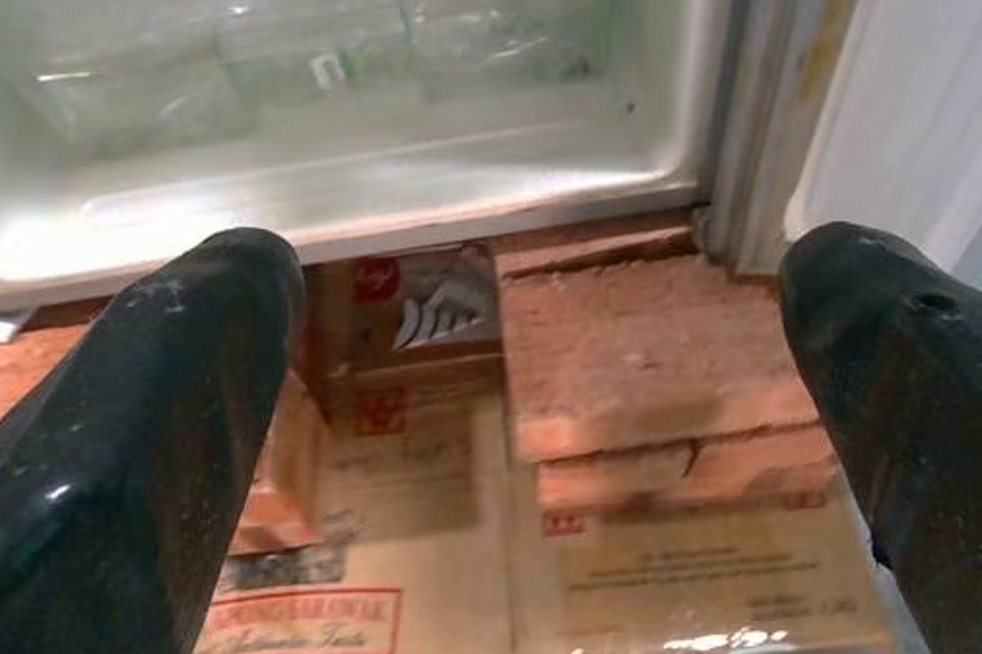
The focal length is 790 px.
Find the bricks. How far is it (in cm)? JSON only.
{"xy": [649, 344], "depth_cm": 42.4}
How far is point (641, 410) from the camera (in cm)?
41.3
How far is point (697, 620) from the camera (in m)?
0.518
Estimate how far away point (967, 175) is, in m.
0.242
